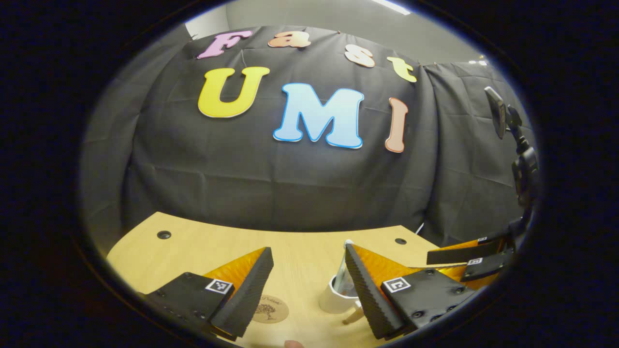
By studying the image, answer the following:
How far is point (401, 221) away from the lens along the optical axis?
0.820 meters

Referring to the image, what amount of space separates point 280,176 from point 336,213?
13.61 inches

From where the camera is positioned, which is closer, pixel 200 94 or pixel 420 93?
pixel 200 94

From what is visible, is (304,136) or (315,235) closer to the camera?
(315,235)

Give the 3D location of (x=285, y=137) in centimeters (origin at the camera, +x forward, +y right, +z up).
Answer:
(68.3, -11.0, 21.1)

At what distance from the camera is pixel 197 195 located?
2.024 feet

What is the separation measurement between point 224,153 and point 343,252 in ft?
2.245

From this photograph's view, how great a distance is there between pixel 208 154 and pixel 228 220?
378 mm

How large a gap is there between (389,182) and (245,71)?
1.051m

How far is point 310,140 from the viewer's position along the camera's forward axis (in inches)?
27.06

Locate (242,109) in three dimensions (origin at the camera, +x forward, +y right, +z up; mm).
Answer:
(632, -324, 374)

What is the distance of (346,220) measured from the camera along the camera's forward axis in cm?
76.2

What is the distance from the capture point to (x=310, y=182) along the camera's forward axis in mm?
710

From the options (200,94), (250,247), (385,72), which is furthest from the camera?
(385,72)

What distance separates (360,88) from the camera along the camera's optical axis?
27.00 inches

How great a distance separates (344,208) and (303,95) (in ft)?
2.201

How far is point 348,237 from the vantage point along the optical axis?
0.592 metres

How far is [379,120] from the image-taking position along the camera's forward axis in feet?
2.305

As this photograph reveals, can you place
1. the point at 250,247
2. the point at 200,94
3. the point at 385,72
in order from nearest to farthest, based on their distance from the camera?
the point at 250,247 < the point at 200,94 < the point at 385,72

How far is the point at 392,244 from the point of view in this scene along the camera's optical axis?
1.711 ft

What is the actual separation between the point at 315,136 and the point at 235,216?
1.893 ft

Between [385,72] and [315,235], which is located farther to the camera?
[385,72]

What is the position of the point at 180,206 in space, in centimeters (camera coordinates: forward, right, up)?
(60.1, -69.1, -17.4)
